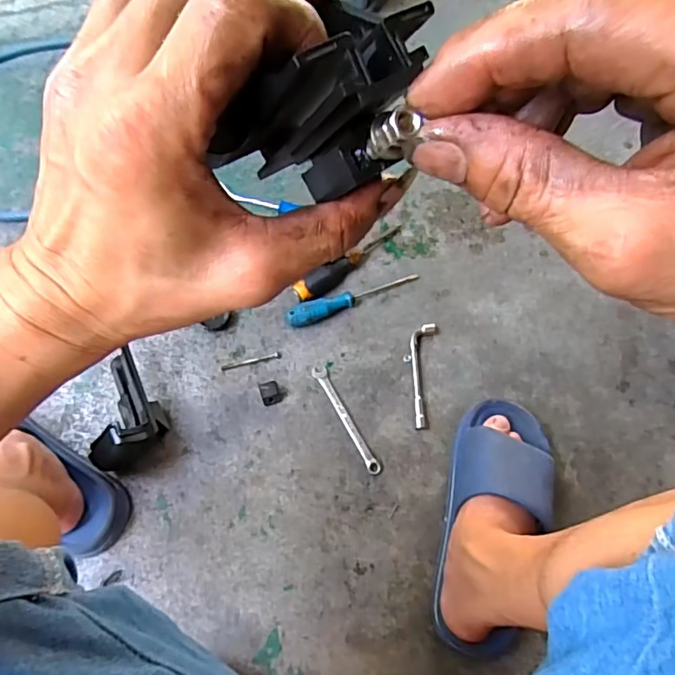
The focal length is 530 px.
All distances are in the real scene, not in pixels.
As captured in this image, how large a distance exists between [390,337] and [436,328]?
63 mm

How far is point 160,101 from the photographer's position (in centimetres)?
13.7

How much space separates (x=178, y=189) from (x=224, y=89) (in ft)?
0.098

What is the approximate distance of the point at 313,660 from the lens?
0.572 metres

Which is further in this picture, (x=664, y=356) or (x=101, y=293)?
(x=664, y=356)

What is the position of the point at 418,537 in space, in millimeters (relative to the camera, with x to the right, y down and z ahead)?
(95, 236, 628)

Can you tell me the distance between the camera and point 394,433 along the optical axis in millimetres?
675

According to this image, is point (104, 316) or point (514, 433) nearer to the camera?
point (104, 316)

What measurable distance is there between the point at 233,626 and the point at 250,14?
0.605 m

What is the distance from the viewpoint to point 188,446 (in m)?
0.661

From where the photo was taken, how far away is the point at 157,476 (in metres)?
0.646

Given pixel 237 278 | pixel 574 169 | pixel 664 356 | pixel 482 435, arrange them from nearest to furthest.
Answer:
pixel 574 169 < pixel 237 278 < pixel 482 435 < pixel 664 356

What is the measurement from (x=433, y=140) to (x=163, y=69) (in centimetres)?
7.2

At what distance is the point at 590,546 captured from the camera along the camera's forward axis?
0.340m

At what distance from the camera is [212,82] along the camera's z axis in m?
0.139

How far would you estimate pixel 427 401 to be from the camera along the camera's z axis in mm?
693

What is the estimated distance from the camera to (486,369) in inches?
28.09

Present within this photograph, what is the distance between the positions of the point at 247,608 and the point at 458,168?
0.578 metres

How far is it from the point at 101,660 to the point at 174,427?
44.2cm

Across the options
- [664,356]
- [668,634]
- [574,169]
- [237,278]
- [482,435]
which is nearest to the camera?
[574,169]

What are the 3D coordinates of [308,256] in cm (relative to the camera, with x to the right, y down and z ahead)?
(-1.0, -2.8, 18.2)

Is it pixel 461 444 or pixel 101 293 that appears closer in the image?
pixel 101 293

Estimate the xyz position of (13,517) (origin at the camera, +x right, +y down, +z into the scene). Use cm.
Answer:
(-21.2, 11.7, 34.7)
